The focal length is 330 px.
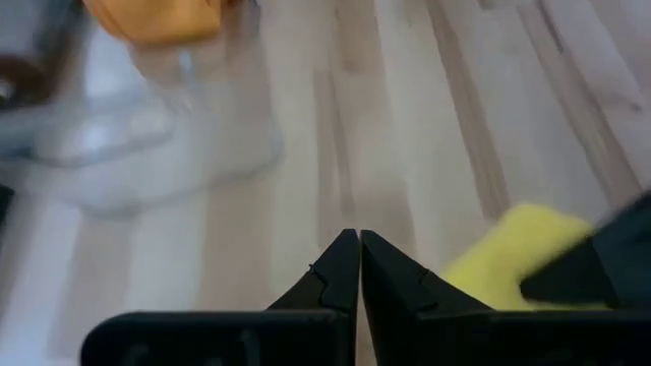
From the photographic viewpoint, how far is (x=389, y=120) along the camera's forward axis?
9.44 inches

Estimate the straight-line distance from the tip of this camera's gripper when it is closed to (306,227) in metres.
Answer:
0.105

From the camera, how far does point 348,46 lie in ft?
0.894

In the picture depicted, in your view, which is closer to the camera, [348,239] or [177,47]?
[348,239]

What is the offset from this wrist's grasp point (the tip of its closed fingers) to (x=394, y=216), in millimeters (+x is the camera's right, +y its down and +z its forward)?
(32, 0, 100)

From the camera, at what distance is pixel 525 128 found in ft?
0.750

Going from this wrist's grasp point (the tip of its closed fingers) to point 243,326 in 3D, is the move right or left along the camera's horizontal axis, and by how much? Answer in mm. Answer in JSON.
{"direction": "left", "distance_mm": 19}

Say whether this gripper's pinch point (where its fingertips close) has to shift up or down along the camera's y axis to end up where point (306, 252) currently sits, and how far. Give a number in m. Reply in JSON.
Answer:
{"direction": "down", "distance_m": 0.022}

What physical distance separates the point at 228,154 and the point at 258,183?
0.112 ft

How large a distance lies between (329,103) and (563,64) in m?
0.182

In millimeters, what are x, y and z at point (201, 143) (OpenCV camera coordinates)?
(-93, -31, 243)

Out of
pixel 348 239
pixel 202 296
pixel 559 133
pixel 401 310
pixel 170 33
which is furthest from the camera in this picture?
pixel 170 33

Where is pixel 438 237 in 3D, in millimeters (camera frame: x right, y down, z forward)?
(68, 32, 202)

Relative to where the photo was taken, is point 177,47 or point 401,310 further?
point 177,47

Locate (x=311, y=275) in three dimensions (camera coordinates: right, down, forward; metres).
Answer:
(-0.004, 0.020, 0.073)

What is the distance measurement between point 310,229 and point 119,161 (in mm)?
154

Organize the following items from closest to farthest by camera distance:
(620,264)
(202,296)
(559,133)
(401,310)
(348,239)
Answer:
1. (401,310)
2. (348,239)
3. (620,264)
4. (202,296)
5. (559,133)

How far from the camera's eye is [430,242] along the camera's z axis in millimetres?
201

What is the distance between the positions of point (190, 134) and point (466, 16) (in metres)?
0.246

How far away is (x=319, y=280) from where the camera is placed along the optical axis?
0.070 m

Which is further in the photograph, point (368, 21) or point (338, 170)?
point (368, 21)

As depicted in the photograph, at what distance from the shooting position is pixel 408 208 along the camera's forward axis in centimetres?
21.1

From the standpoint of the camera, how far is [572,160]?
0.711ft

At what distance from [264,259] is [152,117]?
5.89 inches

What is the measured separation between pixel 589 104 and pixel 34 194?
405 millimetres

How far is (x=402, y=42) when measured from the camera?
0.887 ft

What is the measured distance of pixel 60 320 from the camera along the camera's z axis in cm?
19.8
